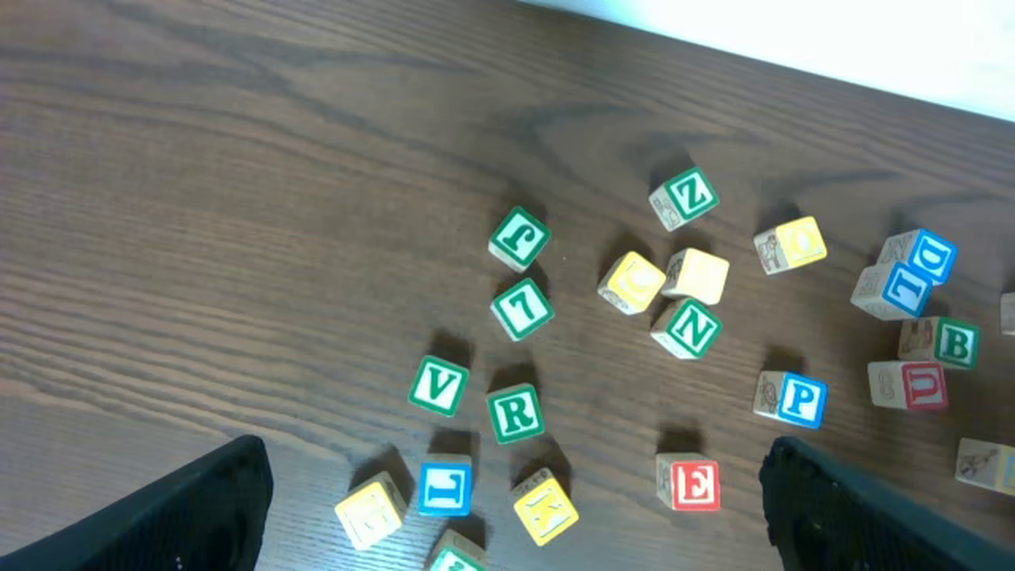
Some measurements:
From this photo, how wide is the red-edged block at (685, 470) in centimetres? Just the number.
3.8
